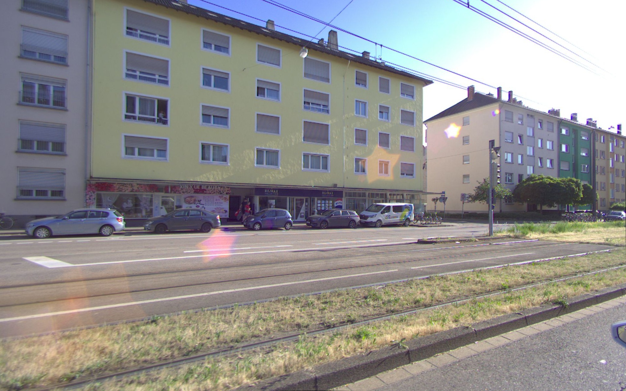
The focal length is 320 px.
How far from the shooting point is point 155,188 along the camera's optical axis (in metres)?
22.9

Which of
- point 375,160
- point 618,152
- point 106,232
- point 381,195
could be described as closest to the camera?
point 106,232

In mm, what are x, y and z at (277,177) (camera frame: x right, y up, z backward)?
(-3247, 1661, -27653)

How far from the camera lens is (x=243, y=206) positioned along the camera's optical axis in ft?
81.9

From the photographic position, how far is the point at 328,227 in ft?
78.6

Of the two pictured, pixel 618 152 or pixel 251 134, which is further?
pixel 618 152

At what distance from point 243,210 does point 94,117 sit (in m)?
11.4

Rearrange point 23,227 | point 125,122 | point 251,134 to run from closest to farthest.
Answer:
point 23,227
point 125,122
point 251,134

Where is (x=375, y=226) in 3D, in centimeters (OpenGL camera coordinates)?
(465, -217, -2493)

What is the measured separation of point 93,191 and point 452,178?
1821 inches

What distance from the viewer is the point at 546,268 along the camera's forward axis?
740 centimetres

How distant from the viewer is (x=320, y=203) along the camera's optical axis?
112 feet

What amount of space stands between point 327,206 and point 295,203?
3592 millimetres

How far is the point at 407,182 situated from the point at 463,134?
19.5 meters

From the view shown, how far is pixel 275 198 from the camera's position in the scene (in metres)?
32.1

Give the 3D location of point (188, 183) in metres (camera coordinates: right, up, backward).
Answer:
(-9.17, 1.02, -23.28)

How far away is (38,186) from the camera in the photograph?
19.8 metres

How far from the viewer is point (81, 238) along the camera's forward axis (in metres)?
15.3

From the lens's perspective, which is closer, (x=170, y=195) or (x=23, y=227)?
(x=23, y=227)

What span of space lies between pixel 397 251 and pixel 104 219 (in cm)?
1577

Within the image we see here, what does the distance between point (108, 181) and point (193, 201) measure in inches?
218

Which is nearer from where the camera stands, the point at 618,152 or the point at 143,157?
the point at 143,157

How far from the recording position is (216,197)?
25.0 meters
